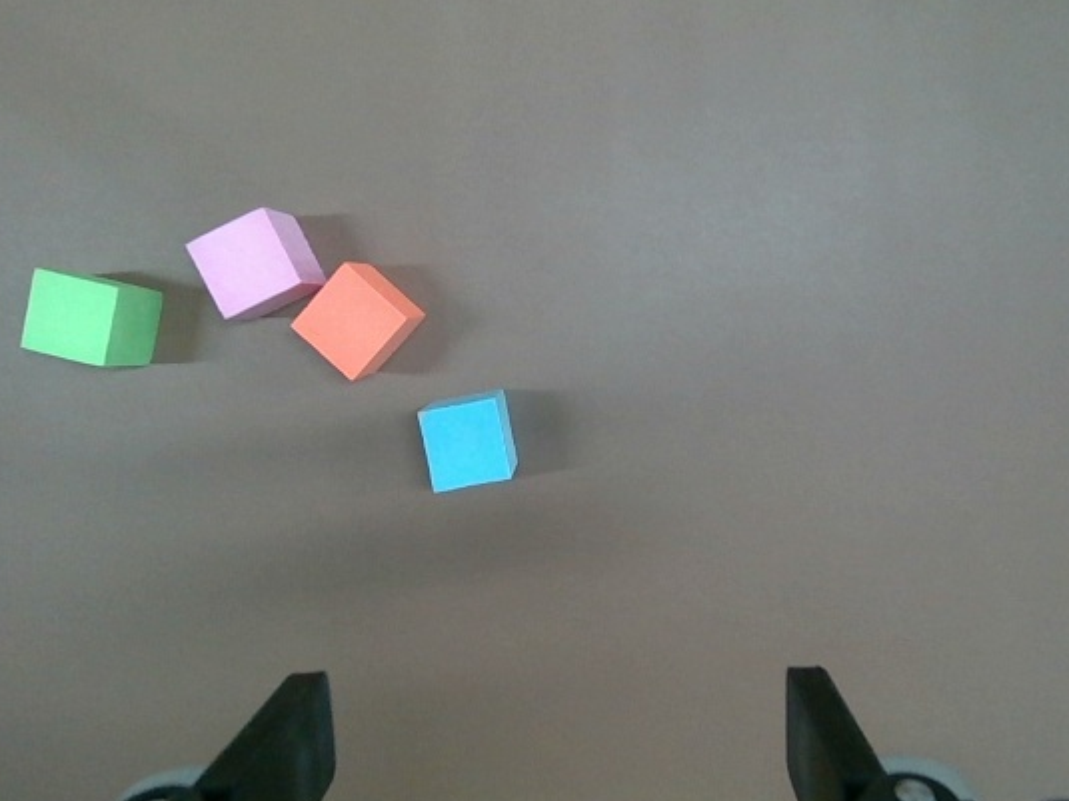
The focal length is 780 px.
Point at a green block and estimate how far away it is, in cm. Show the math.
Location: (90, 320)
Edges: (85, 361), (100, 279)
Size in the image = sqrt((100 - 85)**2 + (361 - 279)**2) = 83 px
Real size ~ 6.0 cm
Depth = focal length * real size / size in the image = 780 * 6.0 / 83 = 56.4 cm
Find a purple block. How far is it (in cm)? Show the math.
Location: (258, 266)
Edges: (208, 288), (305, 240)
Size in the image = sqrt((305 - 208)**2 + (288 - 240)**2) = 108 px
Real size ~ 7.7 cm
Depth = focal length * real size / size in the image = 780 * 7.7 / 108 = 55.6 cm
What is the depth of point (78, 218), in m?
0.598
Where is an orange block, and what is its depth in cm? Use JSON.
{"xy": [356, 320], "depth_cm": 55.1}
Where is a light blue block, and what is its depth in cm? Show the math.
Location: (468, 436)
Edges: (426, 449), (511, 433)
Size in the image = sqrt((511 - 426)**2 + (449 - 433)**2) = 86 px
Real size ~ 6.2 cm
Depth = focal length * real size / size in the image = 780 * 6.2 / 86 = 56.2 cm
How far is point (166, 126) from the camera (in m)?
0.591
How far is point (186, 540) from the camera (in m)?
0.629
